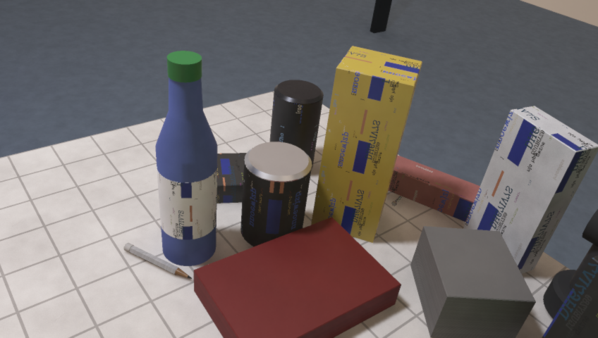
If I'm looking through this camera, how far away is the can at [297, 115]? I need it in centimetres. No need to be exact. Use a full sentence.
From the viewpoint of this photo, the can at [297, 115] is 64 cm away.
Give me the depth of the spot at pixel [220, 150]. I need it in centimetres. No need to be exact. Use a full sentence.
Along the camera's viewing axis, the spot at pixel [220, 150] is 74 cm out.
Range to the box at [363, 138]? I need it in centimetres. No need to be exact. Use a full sentence.
The box at [363, 138] is at a depth of 53 cm.
Work out which of the spot at pixel [478, 148] and the bottle at [187, 167] is closer to the camera. Use a full sentence.
In the comparison between the spot at pixel [478, 148] and the bottle at [187, 167], the closer to the camera is the bottle at [187, 167].
Tell me how far into the scene the spot at pixel [459, 118] sits, measured from the camera. I need it in centimetres. No need to be exact. Use a full sentence.
From where the picture was taken, the spot at pixel [459, 118] is about 267 cm away.
Of the spot at pixel [536, 306] and the spot at pixel [221, 334], which lies nearer to the camera? Use a full sentence.
Of the spot at pixel [536, 306] and the spot at pixel [221, 334], the one in front from the camera's view is the spot at pixel [221, 334].
In this photo, does the spot at pixel [59, 114] lie less than 100 cm from the point the shot was taken from? Reply YES or NO.
NO.
So how far away from us is the spot at pixel [508, 329] in this picture? I need it in centimetres. No need to be exact. Use a full sentence.
In this image, the depth of the spot at pixel [508, 329] is roughly 50 cm.
